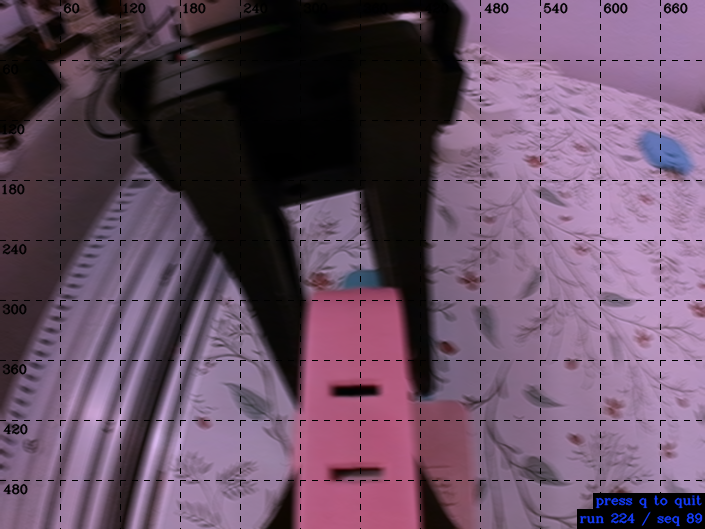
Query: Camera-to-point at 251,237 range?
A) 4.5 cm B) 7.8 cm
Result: B
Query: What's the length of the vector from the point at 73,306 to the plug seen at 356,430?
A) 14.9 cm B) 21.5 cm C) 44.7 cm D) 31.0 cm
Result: D
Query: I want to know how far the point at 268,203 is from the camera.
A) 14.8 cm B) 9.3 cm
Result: B
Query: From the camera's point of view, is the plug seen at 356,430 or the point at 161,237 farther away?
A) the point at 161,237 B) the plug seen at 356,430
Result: A
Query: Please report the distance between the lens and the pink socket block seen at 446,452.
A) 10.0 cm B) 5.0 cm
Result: A
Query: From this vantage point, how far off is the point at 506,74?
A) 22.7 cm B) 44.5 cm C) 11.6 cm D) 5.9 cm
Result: B
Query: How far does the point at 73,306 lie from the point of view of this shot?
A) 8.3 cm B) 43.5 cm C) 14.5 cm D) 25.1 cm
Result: D
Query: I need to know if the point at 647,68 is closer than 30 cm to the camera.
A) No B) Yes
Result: A
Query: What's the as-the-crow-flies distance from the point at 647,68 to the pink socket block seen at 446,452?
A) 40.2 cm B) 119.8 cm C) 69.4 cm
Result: C
